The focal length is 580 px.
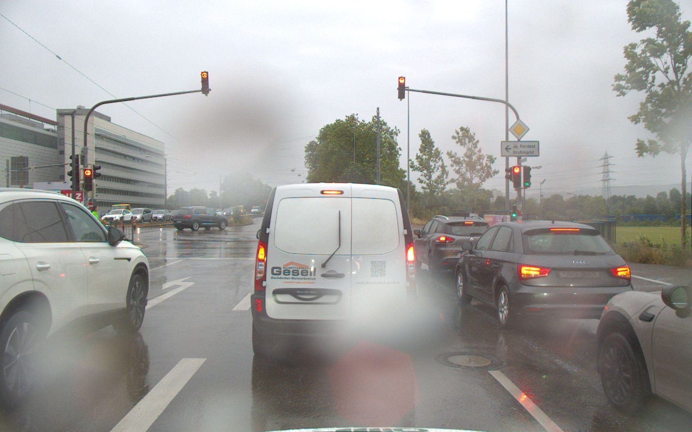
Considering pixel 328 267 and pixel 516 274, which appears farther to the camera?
pixel 516 274

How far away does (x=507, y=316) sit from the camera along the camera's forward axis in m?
7.73

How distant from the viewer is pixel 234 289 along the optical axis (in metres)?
5.67

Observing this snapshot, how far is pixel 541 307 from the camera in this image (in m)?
7.23

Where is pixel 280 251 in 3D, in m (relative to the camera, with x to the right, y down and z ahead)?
(-0.70, 0.37, 5.76)

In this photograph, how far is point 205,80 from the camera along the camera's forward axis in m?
22.5

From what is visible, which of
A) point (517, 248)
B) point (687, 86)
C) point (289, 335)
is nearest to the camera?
point (289, 335)

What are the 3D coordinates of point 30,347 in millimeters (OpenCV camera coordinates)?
(-2386, 960, 4321)

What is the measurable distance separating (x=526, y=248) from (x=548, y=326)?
97 cm

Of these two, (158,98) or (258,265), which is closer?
(258,265)

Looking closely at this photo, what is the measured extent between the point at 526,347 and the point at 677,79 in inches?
531

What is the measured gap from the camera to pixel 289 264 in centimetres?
574

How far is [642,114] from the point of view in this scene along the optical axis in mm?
18452

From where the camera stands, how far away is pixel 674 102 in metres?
16.3

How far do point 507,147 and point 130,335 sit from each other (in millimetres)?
18897

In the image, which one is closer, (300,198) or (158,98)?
(300,198)

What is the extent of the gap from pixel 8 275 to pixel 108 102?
20.3m

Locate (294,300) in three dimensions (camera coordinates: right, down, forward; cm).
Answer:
(-57, 83, 577)

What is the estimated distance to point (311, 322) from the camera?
5.67 meters

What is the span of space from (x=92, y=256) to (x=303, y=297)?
2145mm

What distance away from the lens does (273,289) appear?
5734 millimetres

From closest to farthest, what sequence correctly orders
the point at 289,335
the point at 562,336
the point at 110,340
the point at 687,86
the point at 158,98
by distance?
the point at 289,335, the point at 110,340, the point at 562,336, the point at 687,86, the point at 158,98

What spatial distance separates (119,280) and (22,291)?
6.46 ft
